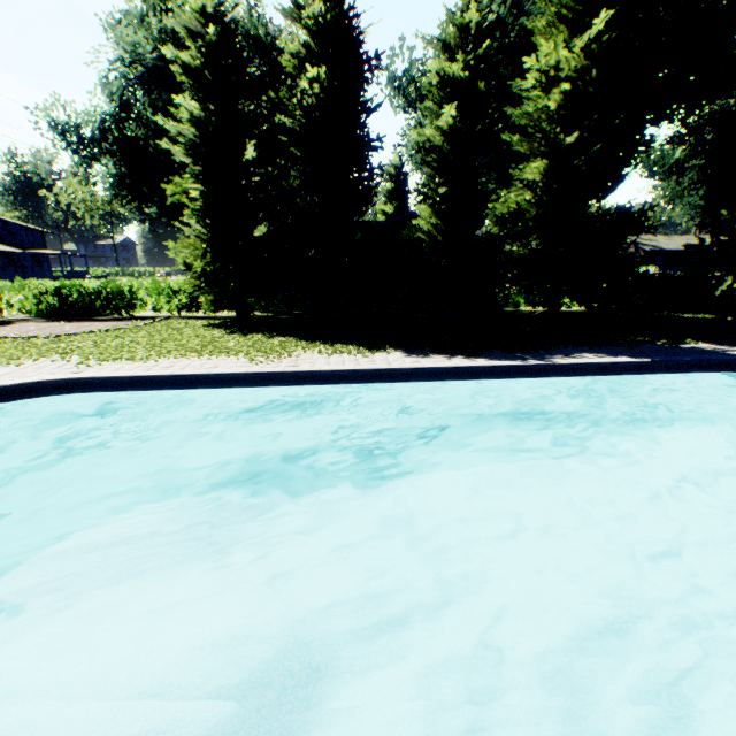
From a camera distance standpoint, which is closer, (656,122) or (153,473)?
(153,473)

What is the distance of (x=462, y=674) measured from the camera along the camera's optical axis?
14.9 feet

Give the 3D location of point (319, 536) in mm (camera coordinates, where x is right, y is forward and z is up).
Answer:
(-936, 7051, -3228)

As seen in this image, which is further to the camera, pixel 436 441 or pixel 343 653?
pixel 436 441

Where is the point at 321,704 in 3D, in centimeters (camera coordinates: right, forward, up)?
(-55, 434, -396)

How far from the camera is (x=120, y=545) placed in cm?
714

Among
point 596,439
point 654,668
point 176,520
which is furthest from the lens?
point 596,439

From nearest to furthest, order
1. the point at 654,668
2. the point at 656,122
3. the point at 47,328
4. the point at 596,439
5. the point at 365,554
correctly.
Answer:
the point at 654,668
the point at 365,554
the point at 596,439
the point at 47,328
the point at 656,122

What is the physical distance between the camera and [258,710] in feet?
14.2

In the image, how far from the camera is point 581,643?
15.9 feet

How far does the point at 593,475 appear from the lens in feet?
27.6

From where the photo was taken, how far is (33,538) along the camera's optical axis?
7484mm

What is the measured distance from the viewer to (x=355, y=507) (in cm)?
782

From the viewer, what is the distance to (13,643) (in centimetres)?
531

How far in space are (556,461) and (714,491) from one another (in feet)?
9.65

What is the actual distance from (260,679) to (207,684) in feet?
2.16

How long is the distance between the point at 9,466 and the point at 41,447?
62 centimetres

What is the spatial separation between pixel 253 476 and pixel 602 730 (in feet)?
25.0

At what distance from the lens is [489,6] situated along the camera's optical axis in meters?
20.0

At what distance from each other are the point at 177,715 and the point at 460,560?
4358mm

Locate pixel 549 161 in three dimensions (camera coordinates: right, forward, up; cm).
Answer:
(794, 1612, 905)

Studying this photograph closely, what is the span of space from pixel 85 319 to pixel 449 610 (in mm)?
20089

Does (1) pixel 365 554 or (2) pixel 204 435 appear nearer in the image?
(1) pixel 365 554
